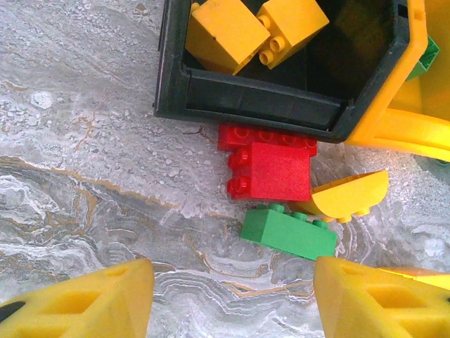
Query: can u tell if the green brick seen at (288, 232) is left or right of gripper
Result: The green brick seen at (288, 232)? right.
Query: Still short of the red brick seen at (271, 172) after the jaws advance 4 centimeters straight ahead?
Result: Yes
Query: Vertical offset of the black bin seen at (246, 98) w.r.t. gripper axis, tool frame.
Result: Jog 4.2 centimeters up.
Query: to reach the red brick seen at (271, 172) do the jaws go right?
Result: Yes
Query: What's the forward offset of the curved yellow brick seen at (348, 197) from the fingertips along the tool axis?
Result: Approx. 7.9 centimeters.
Query: Along the gripper's forward direction, how far do the fingertips have left to the black bin seen at (246, 98)?
Result: Roughly 8.2 centimeters.
Query: What lateral offset do the fingertips have to make up to be aligned with the curved yellow brick seen at (348, 197)?
Result: 7.3 centimeters right.
